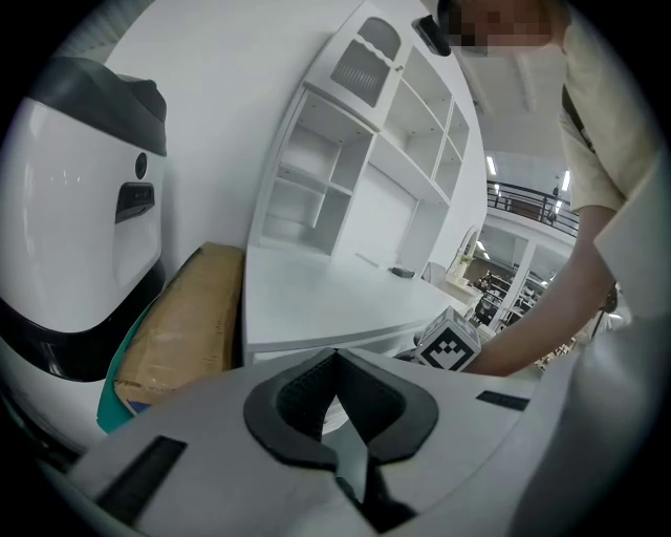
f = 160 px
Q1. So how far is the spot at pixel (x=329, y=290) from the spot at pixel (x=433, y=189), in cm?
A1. Around 84.6 cm, point to point.

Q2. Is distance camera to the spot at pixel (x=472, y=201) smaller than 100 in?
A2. yes

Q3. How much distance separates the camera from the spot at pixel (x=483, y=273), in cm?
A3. Looks like 426.9 cm.

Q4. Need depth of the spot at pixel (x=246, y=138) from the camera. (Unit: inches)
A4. Close to 18.3 in.

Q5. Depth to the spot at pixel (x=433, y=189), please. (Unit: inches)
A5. The spot at pixel (x=433, y=189) sits about 29.5 in away.

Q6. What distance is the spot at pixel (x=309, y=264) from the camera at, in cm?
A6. Depth: 44.8 cm.

